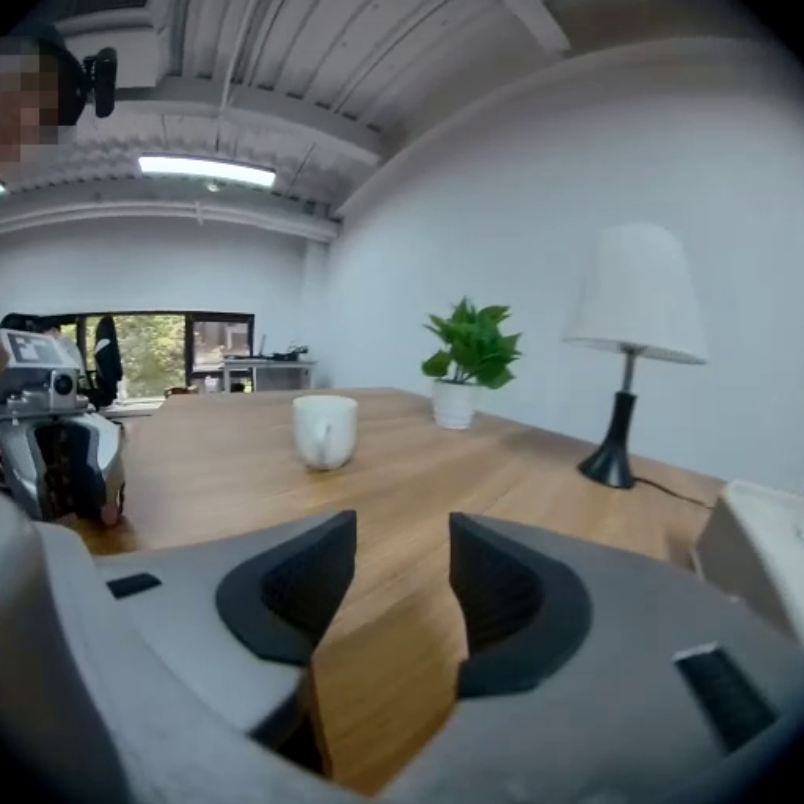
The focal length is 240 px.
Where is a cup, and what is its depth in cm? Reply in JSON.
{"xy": [322, 420], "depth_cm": 25.9}
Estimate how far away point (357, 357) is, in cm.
232.8
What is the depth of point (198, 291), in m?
2.583
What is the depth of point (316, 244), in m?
2.945
